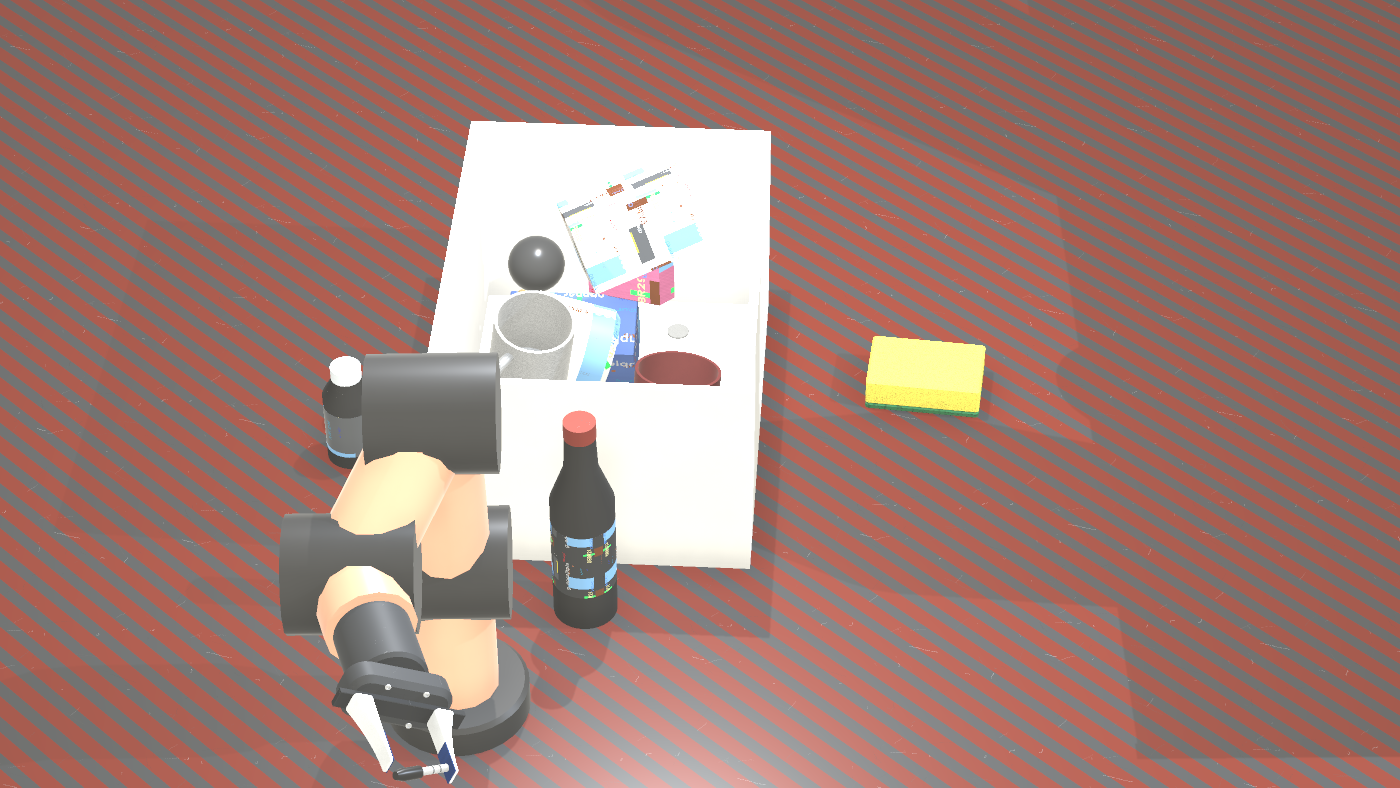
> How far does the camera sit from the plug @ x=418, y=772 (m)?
About 2.5 meters.
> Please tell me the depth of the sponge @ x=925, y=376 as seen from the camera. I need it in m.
About 3.3 meters.
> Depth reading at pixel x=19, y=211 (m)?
About 3.6 meters.
